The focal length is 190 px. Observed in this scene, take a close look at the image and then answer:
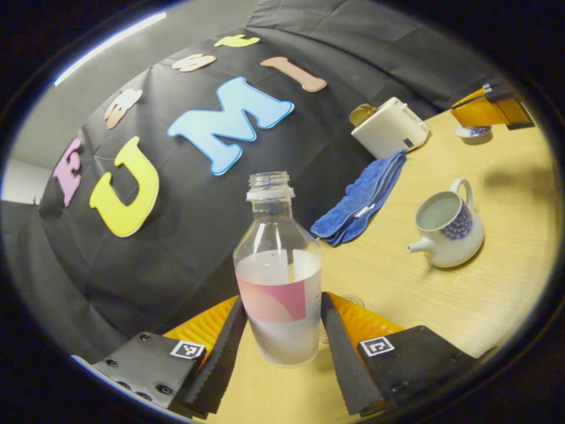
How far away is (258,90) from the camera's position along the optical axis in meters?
0.550

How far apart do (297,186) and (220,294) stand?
462 millimetres

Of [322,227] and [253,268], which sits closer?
[253,268]

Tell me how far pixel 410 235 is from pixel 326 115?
1.773ft

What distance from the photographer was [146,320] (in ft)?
1.580

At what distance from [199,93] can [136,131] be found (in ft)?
0.974

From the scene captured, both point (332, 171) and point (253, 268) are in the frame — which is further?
point (332, 171)

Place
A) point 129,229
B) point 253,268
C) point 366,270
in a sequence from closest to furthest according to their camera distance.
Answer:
point 253,268 < point 366,270 < point 129,229

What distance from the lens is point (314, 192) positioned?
56.8 cm

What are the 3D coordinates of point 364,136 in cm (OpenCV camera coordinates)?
(26.6, -27.8, 52.7)

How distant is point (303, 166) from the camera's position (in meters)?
0.562

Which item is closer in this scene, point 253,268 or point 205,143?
point 253,268

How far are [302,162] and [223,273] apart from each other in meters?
0.460

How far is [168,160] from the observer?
0.513 meters

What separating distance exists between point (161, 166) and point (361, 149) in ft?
2.251

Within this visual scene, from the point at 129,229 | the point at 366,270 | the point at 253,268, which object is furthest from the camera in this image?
the point at 129,229

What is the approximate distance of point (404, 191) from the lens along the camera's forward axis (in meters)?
0.375

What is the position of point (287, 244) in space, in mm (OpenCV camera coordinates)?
(3, 21, 108)

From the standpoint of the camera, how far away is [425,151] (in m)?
0.399

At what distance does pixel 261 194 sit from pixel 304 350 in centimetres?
14.3

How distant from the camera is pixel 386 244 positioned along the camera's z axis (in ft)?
0.983

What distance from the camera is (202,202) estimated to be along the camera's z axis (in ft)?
1.719

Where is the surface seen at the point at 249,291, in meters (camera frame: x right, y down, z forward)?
(-0.021, 0.056, 0.107)
